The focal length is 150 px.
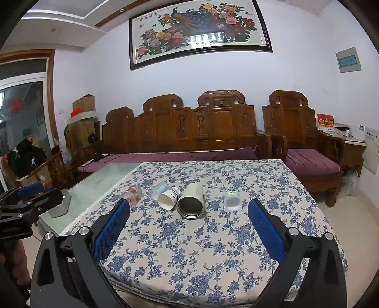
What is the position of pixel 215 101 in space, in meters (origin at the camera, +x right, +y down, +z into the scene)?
(0.287, -0.637, 1.508)

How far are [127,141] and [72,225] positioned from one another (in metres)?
1.585

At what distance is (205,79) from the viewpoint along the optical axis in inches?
57.88

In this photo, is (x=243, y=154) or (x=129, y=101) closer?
(x=243, y=154)

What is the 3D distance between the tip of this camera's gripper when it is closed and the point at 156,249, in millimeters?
331

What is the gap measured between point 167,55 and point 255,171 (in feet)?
5.390

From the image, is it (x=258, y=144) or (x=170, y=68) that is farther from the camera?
(x=170, y=68)

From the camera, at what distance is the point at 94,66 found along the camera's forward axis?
1723 mm

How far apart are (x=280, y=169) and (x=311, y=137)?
3.515 ft

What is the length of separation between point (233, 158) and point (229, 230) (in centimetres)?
92.7

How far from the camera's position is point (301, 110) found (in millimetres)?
1223

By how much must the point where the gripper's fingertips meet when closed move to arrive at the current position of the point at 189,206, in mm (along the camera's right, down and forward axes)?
(3, 123, 361)

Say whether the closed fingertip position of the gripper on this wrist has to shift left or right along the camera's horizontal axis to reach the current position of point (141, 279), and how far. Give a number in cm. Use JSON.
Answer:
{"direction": "left", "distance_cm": 11.7}

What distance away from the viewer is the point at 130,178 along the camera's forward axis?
2.682 ft

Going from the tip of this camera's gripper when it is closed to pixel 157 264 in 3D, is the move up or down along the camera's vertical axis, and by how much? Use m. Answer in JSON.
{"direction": "down", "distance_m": 0.238}

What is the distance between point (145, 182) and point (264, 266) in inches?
26.60

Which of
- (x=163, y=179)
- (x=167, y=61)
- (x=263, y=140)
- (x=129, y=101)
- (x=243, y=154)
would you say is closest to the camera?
(x=163, y=179)

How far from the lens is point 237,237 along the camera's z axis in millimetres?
367

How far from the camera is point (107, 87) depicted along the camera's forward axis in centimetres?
179.8

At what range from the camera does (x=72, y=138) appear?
1.635 meters

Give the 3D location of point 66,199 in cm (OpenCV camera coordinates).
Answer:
(-67.4, 21.7, 56.9)

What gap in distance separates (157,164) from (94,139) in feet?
4.604

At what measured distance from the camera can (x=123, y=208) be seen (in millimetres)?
100

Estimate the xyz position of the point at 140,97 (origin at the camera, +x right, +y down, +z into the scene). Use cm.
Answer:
(-63.7, -82.5, 173.3)

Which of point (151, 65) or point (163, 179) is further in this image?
point (151, 65)

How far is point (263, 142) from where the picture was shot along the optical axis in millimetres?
1018

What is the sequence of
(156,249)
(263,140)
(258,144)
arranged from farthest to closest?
1. (258,144)
2. (263,140)
3. (156,249)
